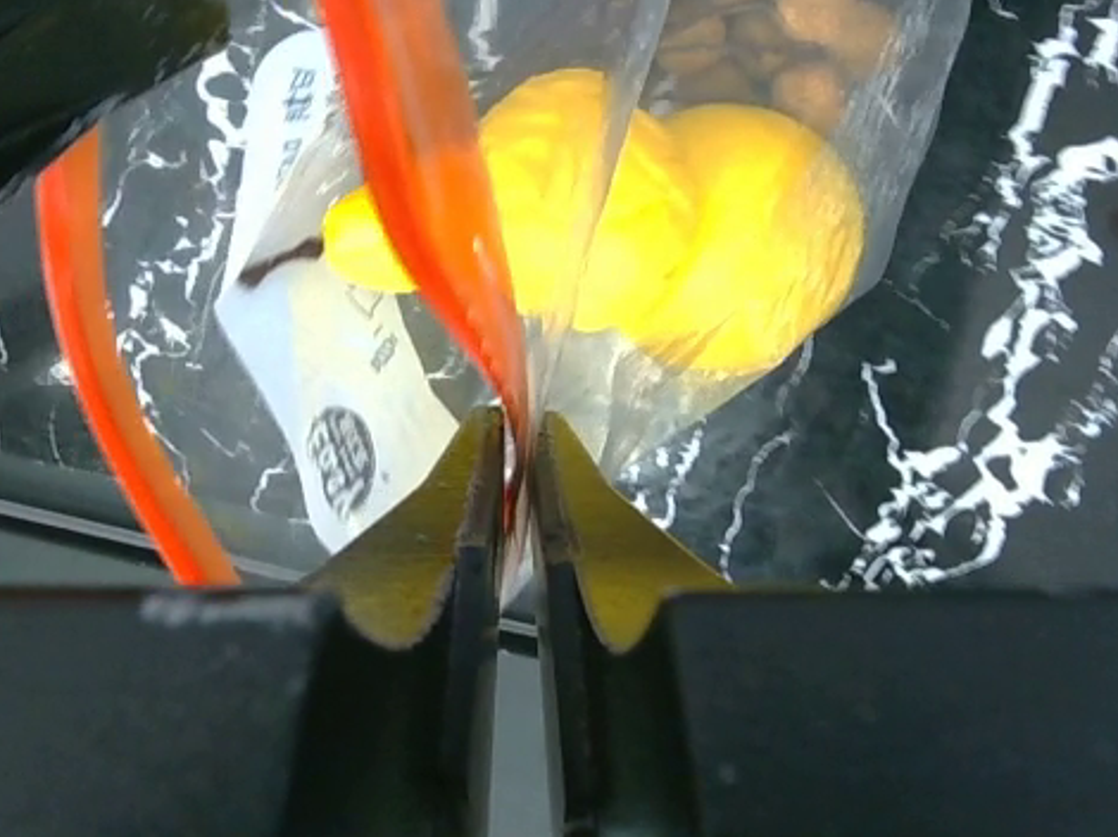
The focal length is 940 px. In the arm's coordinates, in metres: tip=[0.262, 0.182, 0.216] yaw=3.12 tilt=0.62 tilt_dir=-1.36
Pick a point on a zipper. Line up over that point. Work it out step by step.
Zipper: pixel (367, 41)
Where the gripper would land: (612, 215)
Offset right in the picture ≈ -0.014 m
Offset up in the picture ≈ 0.060 m
Picture right, in the arm's axes = (cos(yaw), sin(yaw)) = (cos(3.12), sin(3.12)) = (-1.000, 0.022)
Picture up, in the arm's axes = (-sin(yaw), cos(yaw)) = (-0.022, -1.000)
Move = offset right * picture right + offset up * picture up = -0.014 * (-1.000, 0.022) + 0.060 * (-0.022, -1.000) = (0.013, -0.060) m
Target = tip + move = (0.262, 0.182) + (0.013, -0.060) = (0.275, 0.122) m
Distance to move = sqrt(0.013^2 + (-0.060)^2) = 0.061 m
Lined up before moving (within 0.02 m)? 0.061 >= 0.02, so no
